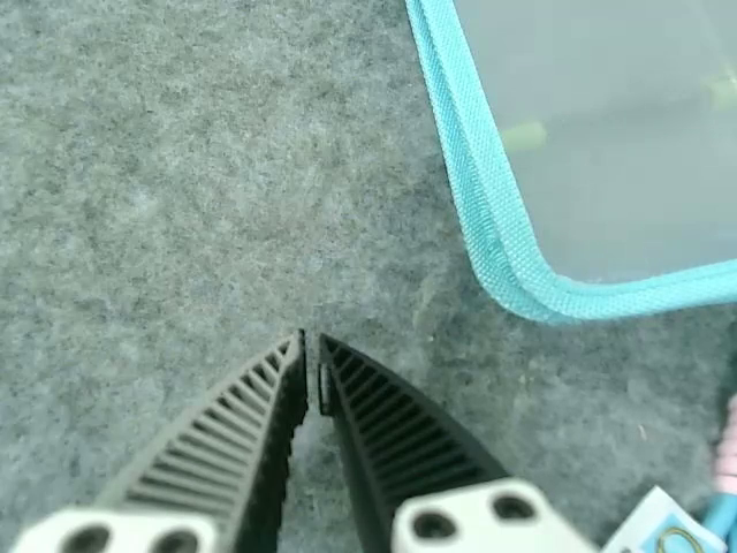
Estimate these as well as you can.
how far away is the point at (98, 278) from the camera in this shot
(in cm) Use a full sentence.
The camera is separated from the point at (98, 278) by 15.9 centimeters.
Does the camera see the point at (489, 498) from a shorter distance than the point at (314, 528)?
Yes.
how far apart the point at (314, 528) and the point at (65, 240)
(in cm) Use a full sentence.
Measured point to point, the point at (314, 528) and the point at (65, 240) are 11.5 centimeters apart.
